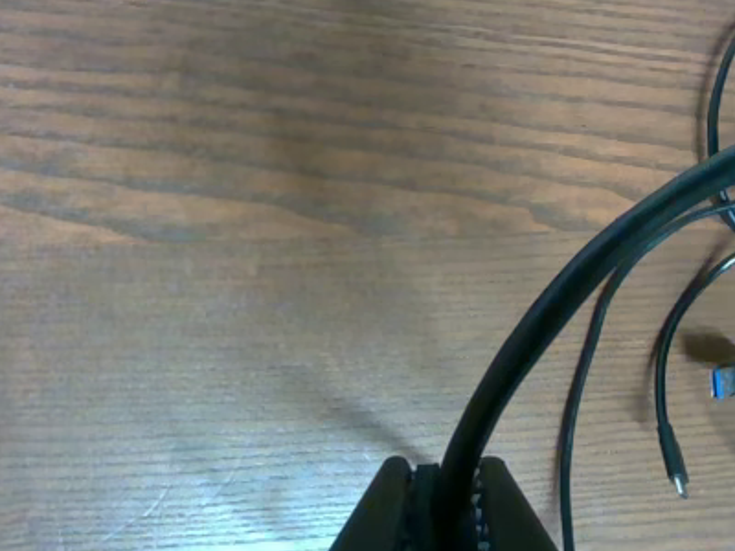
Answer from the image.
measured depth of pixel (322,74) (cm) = 26.2
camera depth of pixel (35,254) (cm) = 24.5
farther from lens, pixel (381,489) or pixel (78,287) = pixel (78,287)
